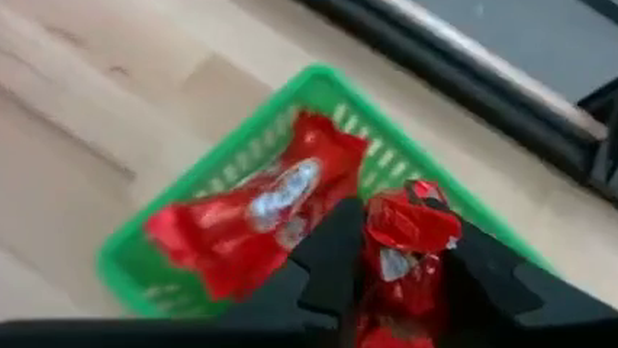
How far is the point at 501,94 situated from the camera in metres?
0.238

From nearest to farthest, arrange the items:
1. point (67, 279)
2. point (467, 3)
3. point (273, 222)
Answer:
point (273, 222)
point (67, 279)
point (467, 3)

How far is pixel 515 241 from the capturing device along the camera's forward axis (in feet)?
0.588

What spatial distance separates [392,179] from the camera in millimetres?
201

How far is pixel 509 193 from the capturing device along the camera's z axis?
0.790ft

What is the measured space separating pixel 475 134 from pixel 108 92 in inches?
7.50

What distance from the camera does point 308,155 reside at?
186 mm

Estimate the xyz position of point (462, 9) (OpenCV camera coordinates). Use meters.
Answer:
(0.347, -0.372, 1.018)

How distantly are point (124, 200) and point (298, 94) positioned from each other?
100mm

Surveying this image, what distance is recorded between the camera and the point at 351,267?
74mm

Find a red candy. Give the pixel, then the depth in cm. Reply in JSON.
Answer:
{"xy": [399, 239], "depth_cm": 8.4}

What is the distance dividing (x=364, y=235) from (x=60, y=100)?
0.206 m

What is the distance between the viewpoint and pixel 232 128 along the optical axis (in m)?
0.241

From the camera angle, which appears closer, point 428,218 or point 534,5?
point 428,218

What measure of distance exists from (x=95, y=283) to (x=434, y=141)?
174 mm

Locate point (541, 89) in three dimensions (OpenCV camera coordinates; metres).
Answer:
(0.128, -0.046, 0.245)

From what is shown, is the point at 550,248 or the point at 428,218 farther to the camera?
the point at 550,248

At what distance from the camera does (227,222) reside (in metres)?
0.172
